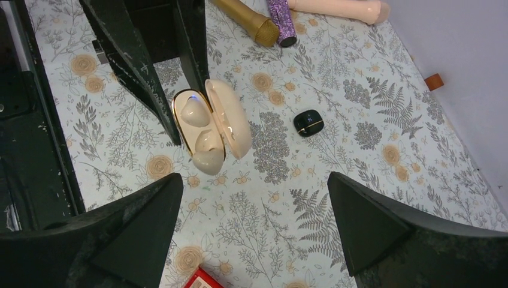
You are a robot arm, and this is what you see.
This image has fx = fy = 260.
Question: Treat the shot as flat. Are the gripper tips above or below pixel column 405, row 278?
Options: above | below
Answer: above

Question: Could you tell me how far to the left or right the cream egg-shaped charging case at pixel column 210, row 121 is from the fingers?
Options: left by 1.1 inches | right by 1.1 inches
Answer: left by 1.1 inches

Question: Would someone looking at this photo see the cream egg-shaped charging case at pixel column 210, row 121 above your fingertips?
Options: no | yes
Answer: yes

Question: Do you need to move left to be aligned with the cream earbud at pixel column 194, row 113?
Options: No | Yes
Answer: Yes

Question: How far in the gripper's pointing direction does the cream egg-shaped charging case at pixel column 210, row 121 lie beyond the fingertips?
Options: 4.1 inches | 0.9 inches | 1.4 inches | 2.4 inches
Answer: 1.4 inches

